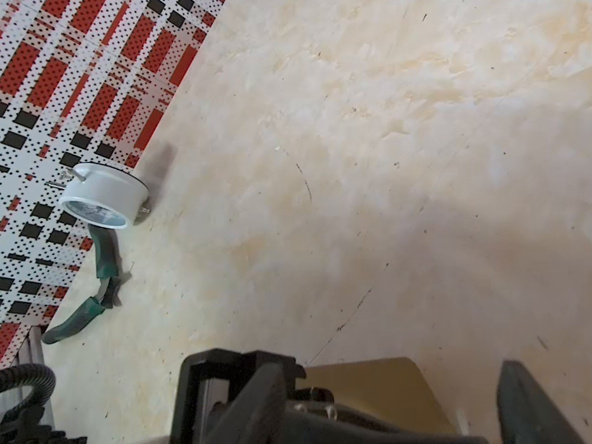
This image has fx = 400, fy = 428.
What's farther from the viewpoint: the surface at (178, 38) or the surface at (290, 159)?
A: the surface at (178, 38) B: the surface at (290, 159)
A

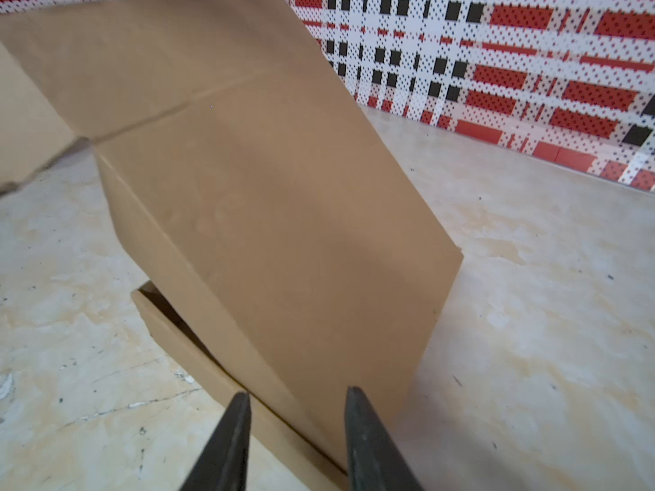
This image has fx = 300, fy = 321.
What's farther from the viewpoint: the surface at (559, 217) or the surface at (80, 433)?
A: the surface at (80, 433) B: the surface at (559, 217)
B

